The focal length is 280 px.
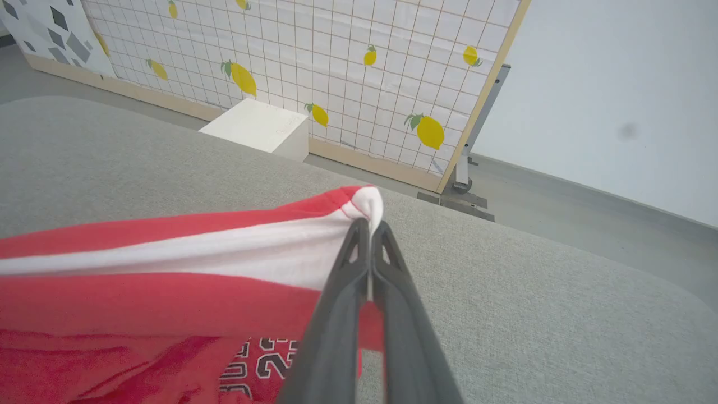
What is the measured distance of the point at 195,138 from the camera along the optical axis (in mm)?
372

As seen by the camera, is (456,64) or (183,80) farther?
(183,80)

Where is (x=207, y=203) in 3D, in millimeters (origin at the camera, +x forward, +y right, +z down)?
(282, -154, 2)

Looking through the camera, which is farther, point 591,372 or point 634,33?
point 634,33

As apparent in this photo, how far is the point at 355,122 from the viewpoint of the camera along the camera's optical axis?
81.0 cm

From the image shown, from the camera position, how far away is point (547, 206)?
2.954ft

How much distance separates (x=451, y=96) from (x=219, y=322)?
691mm

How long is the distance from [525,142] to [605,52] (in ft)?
0.935

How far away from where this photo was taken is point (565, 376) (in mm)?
207

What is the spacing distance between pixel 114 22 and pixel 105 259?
1.123 m

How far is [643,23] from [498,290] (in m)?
0.783

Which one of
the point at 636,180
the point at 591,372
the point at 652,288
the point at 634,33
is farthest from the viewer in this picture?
the point at 636,180

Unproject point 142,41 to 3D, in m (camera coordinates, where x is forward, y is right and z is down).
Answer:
(0.852, -0.691, -0.513)

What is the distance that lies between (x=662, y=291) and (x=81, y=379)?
1.706ft

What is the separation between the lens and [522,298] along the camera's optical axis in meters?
0.254

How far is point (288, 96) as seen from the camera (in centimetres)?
82.3

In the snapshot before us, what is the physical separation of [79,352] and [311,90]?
75.6 cm

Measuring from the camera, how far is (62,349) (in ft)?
0.478

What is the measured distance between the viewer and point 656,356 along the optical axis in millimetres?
231

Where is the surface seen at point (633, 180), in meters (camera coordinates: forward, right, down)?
(0.820, 0.846, -0.065)

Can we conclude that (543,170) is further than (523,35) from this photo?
Yes

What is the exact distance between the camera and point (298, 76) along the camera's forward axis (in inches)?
30.34

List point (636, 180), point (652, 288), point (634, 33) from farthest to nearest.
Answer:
point (636, 180), point (634, 33), point (652, 288)
